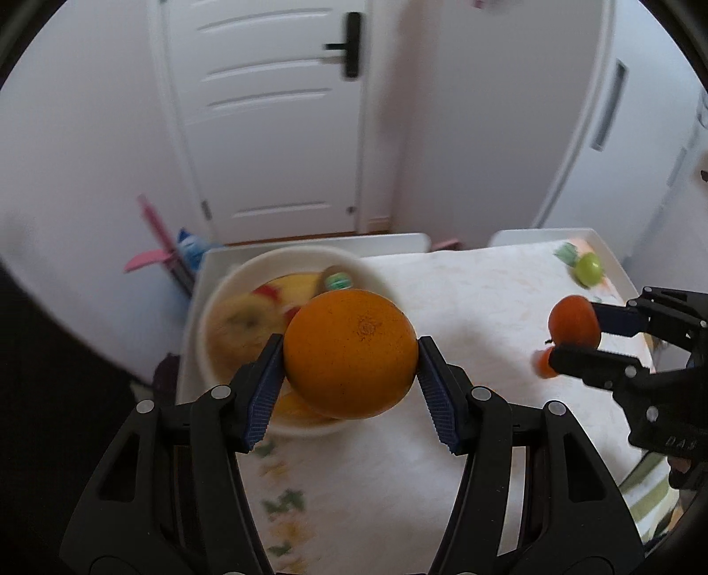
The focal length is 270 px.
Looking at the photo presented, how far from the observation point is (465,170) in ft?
2.194

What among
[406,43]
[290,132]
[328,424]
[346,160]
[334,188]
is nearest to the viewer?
[328,424]

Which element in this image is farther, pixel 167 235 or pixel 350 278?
pixel 167 235

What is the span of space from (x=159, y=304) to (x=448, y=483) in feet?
3.111

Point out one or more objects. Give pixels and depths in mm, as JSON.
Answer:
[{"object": "small orange fruit", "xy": [542, 364], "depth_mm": 232}, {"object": "white fruit bowl", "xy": [229, 283], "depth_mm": 264}, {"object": "flowered tablecloth", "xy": [465, 309], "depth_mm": 294}]

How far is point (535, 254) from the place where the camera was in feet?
1.178

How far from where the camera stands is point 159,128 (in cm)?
72.1

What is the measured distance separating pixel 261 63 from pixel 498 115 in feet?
2.592

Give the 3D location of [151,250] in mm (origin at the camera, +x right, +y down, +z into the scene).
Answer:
(-683, -77, 747)

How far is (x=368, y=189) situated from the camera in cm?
124.4

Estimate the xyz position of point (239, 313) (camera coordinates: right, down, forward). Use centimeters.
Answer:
(-9.0, 3.3, 20.3)

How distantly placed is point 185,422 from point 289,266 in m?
0.240

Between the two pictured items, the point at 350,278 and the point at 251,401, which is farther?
the point at 350,278

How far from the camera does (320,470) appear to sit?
18.3 centimetres

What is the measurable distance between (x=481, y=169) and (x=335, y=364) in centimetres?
66.4

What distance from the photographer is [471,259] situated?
0.343m

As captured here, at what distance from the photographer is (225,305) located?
20.8 centimetres

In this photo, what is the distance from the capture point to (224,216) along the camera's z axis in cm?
119.7
